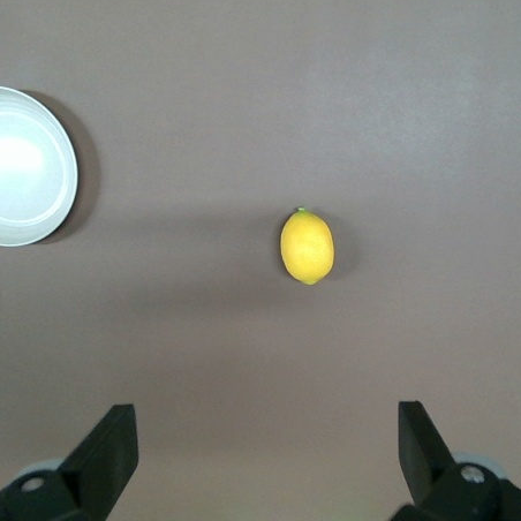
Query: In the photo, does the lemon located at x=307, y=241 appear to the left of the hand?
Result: no
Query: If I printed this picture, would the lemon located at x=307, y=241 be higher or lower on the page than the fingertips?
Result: higher
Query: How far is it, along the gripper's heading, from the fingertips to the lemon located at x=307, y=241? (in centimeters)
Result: 35.2 centimeters
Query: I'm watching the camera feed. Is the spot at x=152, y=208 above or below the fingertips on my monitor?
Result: above
